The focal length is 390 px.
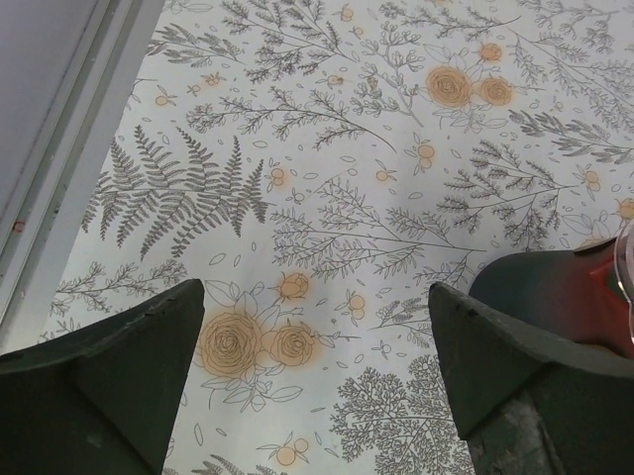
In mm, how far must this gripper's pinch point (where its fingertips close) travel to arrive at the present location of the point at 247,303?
122

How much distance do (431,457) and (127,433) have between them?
0.21 metres

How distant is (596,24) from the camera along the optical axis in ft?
1.16

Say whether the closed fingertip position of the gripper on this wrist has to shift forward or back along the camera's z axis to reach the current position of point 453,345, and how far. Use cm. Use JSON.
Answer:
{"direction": "back", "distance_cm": 2.7}

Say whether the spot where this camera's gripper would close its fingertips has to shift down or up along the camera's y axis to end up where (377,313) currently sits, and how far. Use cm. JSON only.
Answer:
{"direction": "down", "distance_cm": 3.0}

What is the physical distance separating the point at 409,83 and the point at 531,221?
147mm

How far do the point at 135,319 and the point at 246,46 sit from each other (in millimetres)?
277

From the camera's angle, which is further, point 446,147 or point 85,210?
point 446,147

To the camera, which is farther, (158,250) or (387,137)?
(387,137)

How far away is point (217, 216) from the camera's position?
0.27 m

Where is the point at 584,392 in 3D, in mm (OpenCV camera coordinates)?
(43, 25, 62)

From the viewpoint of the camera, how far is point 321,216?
0.920 feet

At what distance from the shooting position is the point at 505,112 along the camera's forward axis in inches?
12.55

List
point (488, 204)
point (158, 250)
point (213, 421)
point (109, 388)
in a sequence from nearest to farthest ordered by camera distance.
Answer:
point (109, 388), point (213, 421), point (158, 250), point (488, 204)

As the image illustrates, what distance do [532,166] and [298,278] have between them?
0.683ft

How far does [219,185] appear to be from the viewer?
0.917ft

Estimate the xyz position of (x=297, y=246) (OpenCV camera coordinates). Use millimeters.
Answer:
(-15, 4, 273)

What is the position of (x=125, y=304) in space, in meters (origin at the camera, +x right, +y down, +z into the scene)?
(-0.127, 0.042, 0.253)

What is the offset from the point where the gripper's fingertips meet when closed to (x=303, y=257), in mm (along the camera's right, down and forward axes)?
(-8, -8, 122)

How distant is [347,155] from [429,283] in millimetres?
113

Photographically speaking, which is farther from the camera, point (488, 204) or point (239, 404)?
point (488, 204)

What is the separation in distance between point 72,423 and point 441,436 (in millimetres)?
237

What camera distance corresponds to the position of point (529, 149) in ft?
1.02

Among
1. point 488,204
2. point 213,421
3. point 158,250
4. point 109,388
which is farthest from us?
point 488,204

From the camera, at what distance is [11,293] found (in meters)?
0.26

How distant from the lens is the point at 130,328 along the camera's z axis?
95 millimetres

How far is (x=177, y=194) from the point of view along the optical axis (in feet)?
0.90
